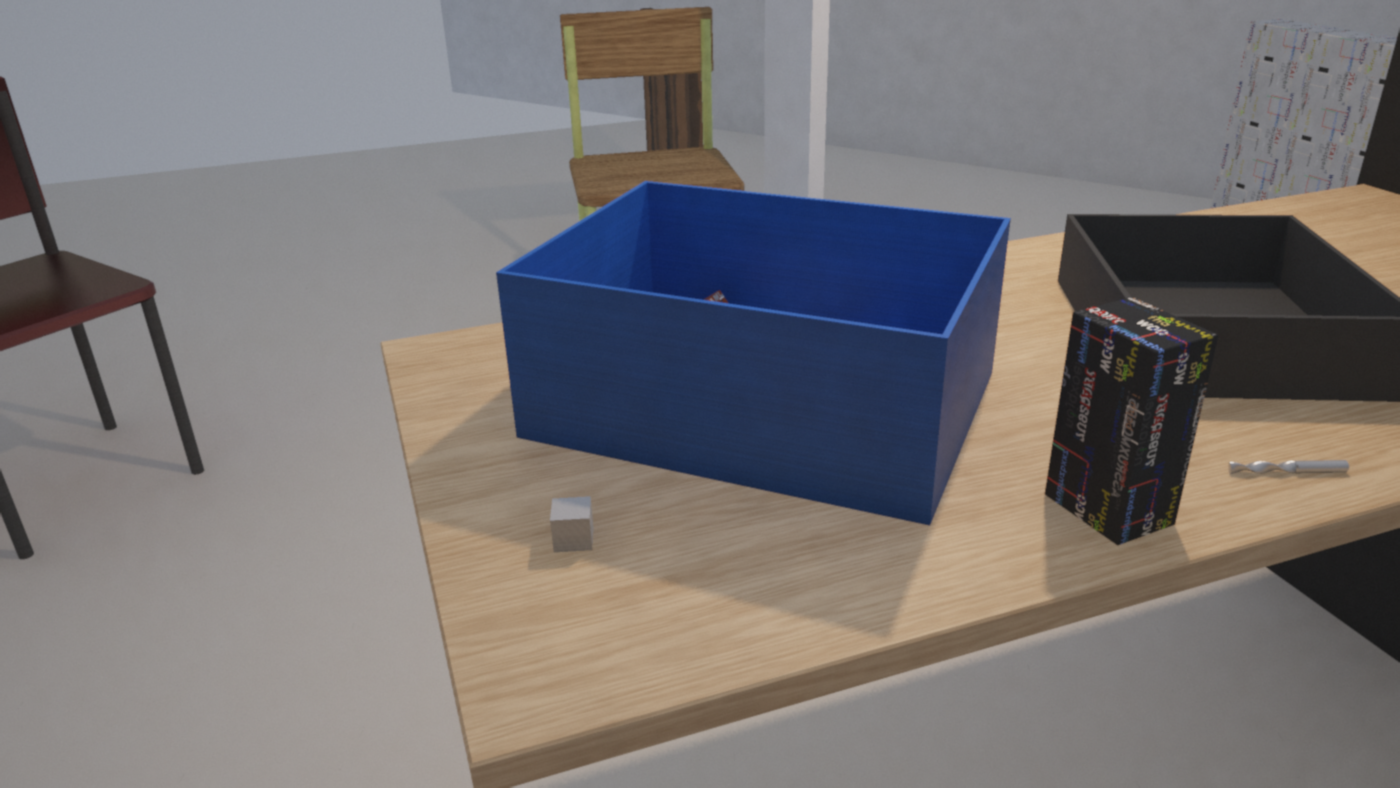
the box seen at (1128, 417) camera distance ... 78.1 cm.
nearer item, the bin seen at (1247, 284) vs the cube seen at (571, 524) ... The cube.
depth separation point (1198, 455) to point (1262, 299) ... 30.2 cm.
